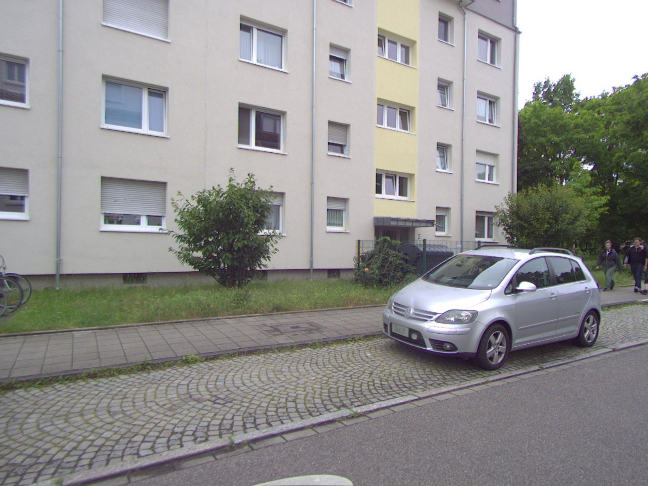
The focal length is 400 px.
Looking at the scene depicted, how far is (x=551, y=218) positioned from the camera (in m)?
16.3

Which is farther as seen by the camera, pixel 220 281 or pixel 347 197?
pixel 347 197

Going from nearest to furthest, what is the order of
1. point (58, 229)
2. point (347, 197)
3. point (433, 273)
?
point (433, 273) → point (58, 229) → point (347, 197)

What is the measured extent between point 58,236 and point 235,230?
187 inches

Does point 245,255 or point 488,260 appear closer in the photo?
point 488,260

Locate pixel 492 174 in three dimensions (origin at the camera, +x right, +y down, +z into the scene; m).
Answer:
(8.42, -3.28, 20.30)

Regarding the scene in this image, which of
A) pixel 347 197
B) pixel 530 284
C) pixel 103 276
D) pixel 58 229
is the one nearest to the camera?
pixel 530 284

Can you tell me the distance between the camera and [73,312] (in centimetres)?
670

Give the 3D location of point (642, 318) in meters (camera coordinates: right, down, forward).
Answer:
(7.10, 1.62, 9.12)

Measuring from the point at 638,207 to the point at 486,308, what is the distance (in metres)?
34.5

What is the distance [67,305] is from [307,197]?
8.75 m

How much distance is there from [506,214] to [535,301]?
41.5 ft

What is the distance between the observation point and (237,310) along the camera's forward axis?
774cm

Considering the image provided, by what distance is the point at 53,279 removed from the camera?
28.8ft

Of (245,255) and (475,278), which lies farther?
(245,255)

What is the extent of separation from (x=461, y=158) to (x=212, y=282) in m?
13.1

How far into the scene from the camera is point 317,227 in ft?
47.8

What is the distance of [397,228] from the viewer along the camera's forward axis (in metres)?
17.6

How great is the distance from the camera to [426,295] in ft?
18.6

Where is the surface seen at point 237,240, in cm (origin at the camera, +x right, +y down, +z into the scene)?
(-198, -6, 909)

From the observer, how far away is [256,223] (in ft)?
32.6

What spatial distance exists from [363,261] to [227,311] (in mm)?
5375

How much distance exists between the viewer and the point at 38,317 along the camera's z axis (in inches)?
250
